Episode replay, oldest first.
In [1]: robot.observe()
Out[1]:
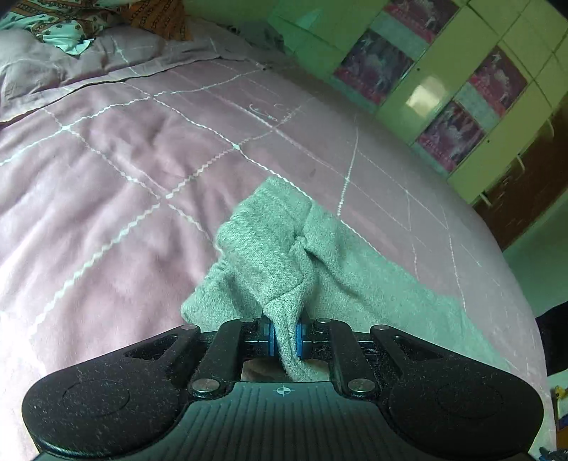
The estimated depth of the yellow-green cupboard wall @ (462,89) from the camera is 119.7 centimetres.
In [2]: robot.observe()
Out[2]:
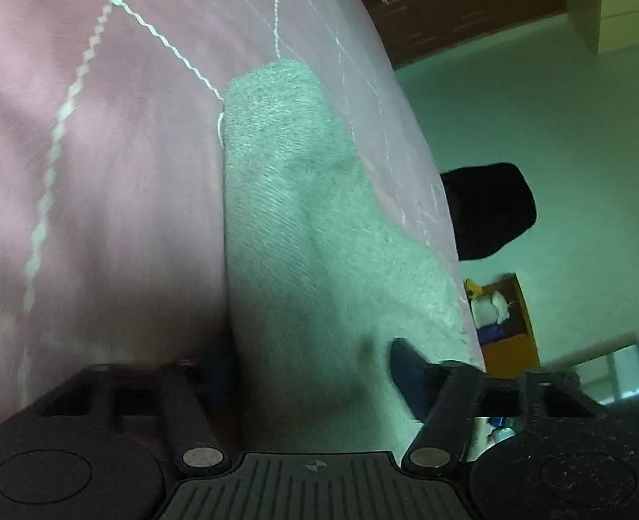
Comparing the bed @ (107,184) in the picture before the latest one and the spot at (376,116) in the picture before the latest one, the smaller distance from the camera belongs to the bed @ (107,184) in the picture before the latest one.
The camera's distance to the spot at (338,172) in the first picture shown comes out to 38.4 centimetres.
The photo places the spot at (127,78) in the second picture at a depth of 12.5 centimetres.
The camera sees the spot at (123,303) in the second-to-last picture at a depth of 11.5 centimetres.
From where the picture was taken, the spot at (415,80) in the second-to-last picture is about 127.9 centimetres away.
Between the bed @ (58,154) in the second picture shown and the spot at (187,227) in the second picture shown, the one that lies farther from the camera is the spot at (187,227) in the second picture shown.
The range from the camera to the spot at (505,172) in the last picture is 210.3 centimetres.
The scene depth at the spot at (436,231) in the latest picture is 69.4 centimetres.
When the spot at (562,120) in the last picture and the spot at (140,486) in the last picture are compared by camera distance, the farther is the spot at (562,120) in the last picture.
